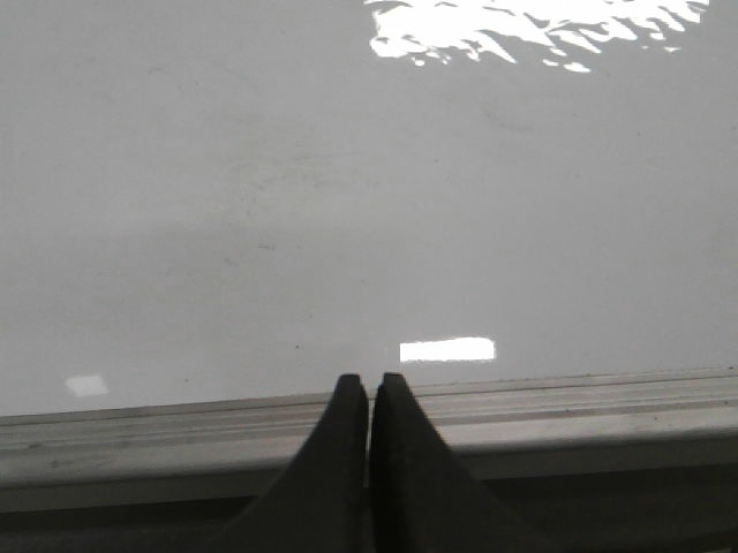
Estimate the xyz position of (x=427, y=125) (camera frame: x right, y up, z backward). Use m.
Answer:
(0.019, 0.042, -0.187)

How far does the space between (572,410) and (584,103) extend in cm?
10.0

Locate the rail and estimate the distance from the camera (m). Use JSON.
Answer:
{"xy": [577, 398], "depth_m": 0.175}

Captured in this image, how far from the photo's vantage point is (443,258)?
180 millimetres

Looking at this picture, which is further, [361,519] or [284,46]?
[284,46]

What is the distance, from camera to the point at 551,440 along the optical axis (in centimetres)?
17.0

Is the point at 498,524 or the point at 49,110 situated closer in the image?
the point at 498,524

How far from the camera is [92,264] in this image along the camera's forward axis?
0.178 meters

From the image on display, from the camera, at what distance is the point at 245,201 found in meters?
0.181

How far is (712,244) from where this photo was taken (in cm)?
18.0

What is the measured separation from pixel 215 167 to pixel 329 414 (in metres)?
0.112

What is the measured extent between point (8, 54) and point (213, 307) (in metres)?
0.105

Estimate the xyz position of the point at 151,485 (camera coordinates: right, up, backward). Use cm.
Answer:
(-6.5, -6.9, -17.1)

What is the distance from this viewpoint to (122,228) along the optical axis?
180 millimetres

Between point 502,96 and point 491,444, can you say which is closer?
point 491,444

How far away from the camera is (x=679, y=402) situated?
6.81 inches

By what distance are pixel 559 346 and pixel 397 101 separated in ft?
0.309

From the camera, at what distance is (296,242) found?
0.180 m
